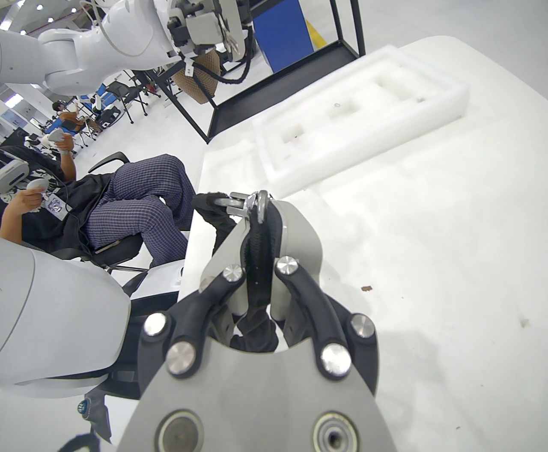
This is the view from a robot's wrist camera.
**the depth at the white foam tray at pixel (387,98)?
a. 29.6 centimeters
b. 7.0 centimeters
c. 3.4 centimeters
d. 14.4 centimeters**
a.

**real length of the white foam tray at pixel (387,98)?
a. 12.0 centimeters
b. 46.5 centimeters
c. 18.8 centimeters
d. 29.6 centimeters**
d.

